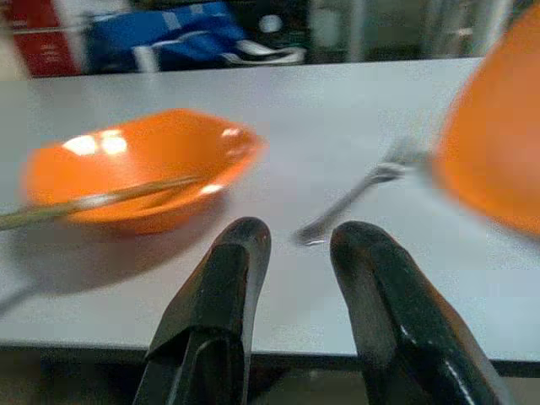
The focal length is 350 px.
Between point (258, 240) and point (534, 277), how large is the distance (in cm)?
22.6

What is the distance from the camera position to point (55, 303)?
0.756 ft

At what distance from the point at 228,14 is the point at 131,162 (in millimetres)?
649

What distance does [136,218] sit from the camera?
0.221 metres

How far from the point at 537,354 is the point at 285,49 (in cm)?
82.3

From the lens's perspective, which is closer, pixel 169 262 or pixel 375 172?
pixel 169 262

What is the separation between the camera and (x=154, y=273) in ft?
0.814

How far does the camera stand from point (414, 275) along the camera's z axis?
6.8cm

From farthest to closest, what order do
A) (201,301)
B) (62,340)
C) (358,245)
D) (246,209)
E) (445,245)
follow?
1. (246,209)
2. (445,245)
3. (62,340)
4. (358,245)
5. (201,301)

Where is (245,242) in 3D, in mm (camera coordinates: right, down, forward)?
(-7, 10, 82)

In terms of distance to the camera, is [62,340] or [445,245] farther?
[445,245]

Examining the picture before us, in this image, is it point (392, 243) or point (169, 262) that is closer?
point (392, 243)

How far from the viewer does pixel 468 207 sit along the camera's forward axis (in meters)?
0.289

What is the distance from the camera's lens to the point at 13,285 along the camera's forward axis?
0.804 ft

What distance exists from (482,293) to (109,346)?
0.237 m

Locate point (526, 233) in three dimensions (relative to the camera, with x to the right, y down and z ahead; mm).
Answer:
(197, 23, 258)

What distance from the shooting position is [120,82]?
0.755m

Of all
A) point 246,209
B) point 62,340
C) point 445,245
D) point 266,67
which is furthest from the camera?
point 266,67

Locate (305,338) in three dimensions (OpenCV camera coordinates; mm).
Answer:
(19, 80, 197)

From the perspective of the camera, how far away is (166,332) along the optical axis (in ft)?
0.204

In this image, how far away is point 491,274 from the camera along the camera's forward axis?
0.228 meters

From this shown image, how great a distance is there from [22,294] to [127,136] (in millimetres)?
170

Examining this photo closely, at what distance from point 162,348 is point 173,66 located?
85.9 cm
